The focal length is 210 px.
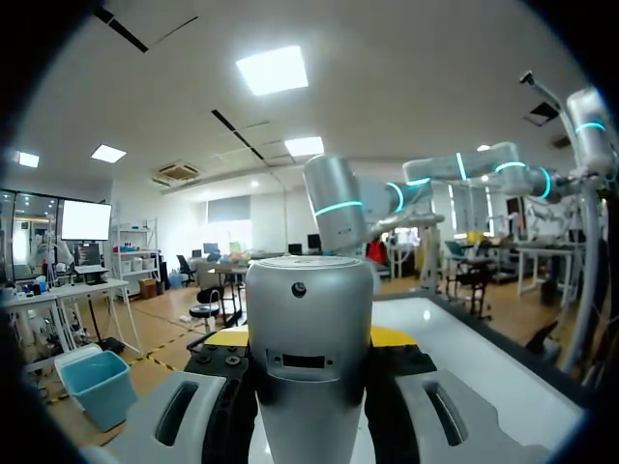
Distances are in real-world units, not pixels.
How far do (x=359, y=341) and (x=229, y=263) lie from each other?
2.364 m

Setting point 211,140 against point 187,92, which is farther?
point 211,140

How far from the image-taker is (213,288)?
163.0 cm

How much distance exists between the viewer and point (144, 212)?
11.799 feet

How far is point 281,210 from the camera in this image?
507.5cm

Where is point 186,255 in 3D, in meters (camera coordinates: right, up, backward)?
(-3.536, -0.455, -4.856)

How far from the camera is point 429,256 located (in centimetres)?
212.6

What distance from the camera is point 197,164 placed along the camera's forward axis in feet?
10.951

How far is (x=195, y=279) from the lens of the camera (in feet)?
15.142

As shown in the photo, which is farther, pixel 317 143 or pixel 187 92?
pixel 317 143

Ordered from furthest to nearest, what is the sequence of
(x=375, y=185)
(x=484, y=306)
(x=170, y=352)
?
(x=484, y=306) → (x=170, y=352) → (x=375, y=185)

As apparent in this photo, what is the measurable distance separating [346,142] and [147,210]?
15.384 feet

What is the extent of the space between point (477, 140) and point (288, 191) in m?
4.455

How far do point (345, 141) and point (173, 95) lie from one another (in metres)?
2.701

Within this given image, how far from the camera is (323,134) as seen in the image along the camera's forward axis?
2.908 meters

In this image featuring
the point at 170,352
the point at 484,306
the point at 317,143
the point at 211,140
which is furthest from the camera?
the point at 317,143

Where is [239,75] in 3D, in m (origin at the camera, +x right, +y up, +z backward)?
(-0.732, 1.595, -1.423)

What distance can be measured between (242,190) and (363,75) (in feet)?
13.863

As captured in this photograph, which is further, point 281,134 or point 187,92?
point 281,134

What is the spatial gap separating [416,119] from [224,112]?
8.434 feet

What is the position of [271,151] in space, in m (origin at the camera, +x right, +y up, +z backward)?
(-0.768, 1.568, -3.361)

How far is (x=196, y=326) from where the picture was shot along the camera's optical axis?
2152 mm

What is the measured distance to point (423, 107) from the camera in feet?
6.521
